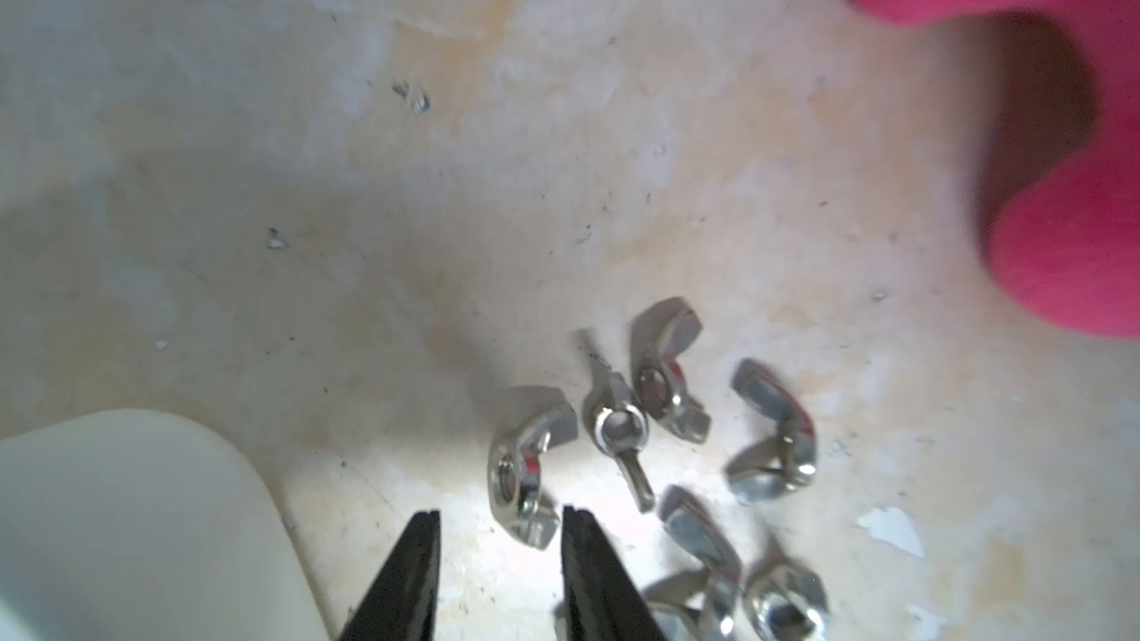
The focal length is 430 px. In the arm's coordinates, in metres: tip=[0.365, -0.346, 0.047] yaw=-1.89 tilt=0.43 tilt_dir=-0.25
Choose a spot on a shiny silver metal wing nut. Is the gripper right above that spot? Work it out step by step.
Shiny silver metal wing nut: at (522, 506)
Where the gripper would land: (516, 474)
Gap right in the picture ≈ 0.001 m
Gap up in the picture ≈ -0.009 m
Picture right, in the arm's axes = (cos(yaw), sin(yaw)) = (cos(-1.89), sin(-1.89)) = (-0.314, -0.949)
Picture up, in the arm's axes = (-sin(yaw), cos(yaw)) = (0.949, -0.314)
Move = gap right × picture right + gap up × picture up = 0.001 × (-0.314, -0.949) + (-0.009) × (0.949, -0.314) = (-0.009, 0.002) m
Target = tip + move = (0.365, -0.346) + (-0.009, 0.002) = (0.356, -0.344) m
Distance to move = √((-0.009)² + 0.002²) = 0.009 m
Lined up (within 0.02 m)? 0.009 < 0.02, so yes
